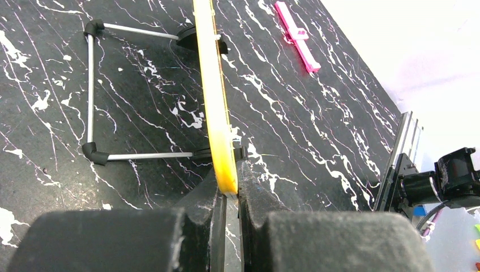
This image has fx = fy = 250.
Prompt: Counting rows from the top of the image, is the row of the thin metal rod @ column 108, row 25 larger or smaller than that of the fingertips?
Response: Smaller

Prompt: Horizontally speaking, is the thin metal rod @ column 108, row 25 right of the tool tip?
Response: No

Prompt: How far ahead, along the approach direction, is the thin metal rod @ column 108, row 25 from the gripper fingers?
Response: 0.190 metres

